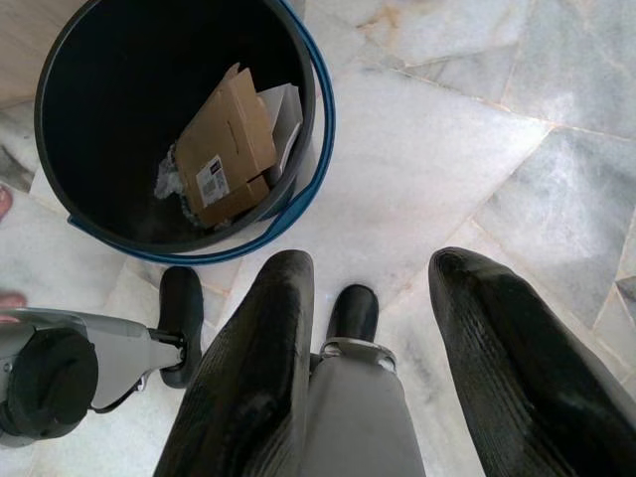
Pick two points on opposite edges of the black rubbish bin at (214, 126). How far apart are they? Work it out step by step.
Actual size ≈ 27.6 cm
Edges: (36, 126), (312, 126)
Size in pixels = 312 − 36 = 276 px
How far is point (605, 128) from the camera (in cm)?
60.0
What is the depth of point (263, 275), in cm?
8.7
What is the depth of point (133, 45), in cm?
47.9
